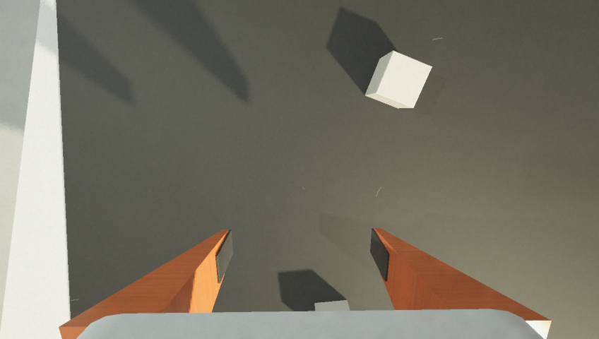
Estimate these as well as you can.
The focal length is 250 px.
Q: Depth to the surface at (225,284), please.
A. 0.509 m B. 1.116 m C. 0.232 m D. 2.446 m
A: C.
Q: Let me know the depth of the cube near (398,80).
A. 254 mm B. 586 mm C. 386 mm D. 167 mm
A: D.
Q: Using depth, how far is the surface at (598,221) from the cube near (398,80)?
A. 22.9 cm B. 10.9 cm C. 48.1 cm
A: A.
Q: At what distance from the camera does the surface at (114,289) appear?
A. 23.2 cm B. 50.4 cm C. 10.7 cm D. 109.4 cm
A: A.
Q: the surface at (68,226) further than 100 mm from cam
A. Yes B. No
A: A.
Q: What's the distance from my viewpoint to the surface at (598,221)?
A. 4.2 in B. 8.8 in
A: B.
